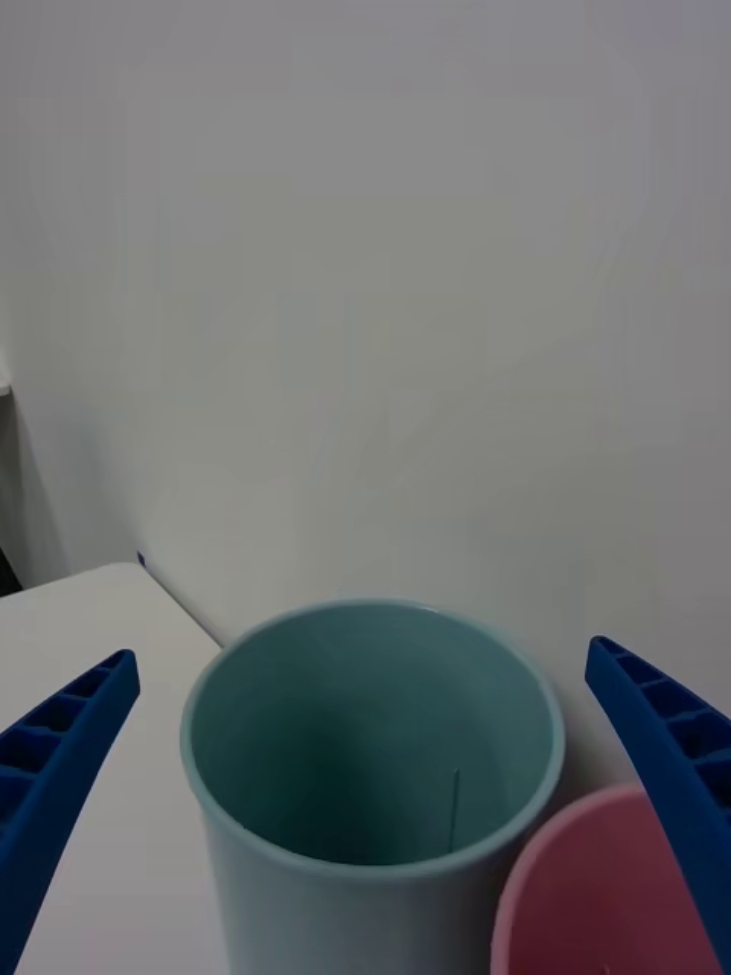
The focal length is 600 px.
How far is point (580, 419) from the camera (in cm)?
25.3
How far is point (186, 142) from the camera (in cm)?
45.2
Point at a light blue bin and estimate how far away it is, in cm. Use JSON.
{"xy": [306, 916], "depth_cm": 20.8}
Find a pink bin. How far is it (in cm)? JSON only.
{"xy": [611, 891], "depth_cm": 22.2}
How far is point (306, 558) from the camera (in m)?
0.46
